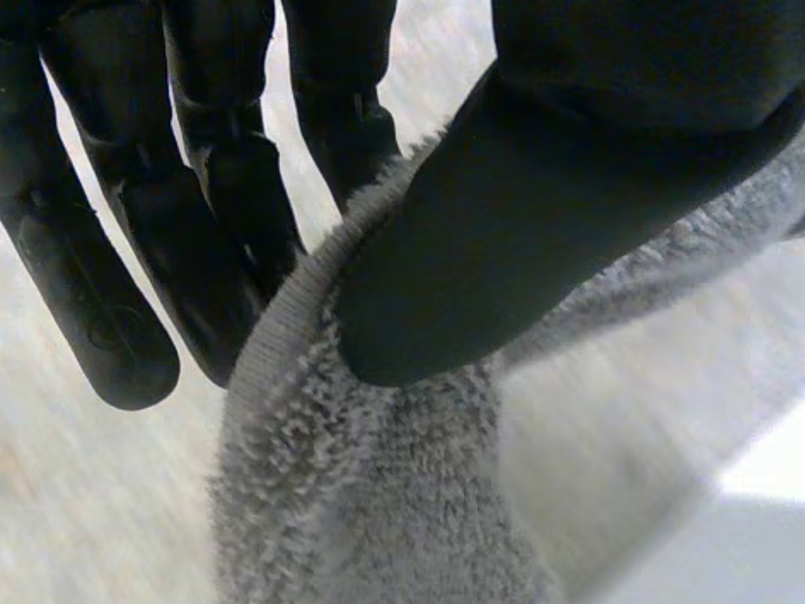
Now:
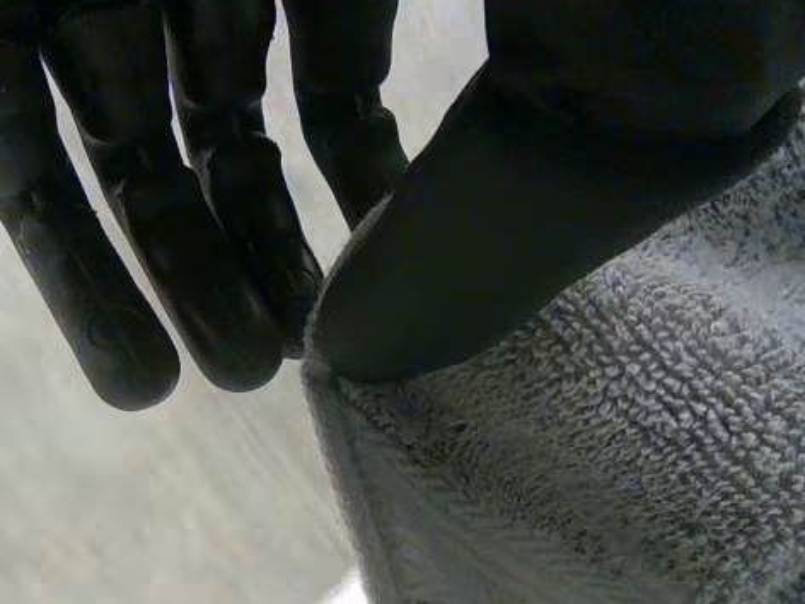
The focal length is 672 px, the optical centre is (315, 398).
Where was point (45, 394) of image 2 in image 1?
[139, 438]
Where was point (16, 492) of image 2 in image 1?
[102, 548]
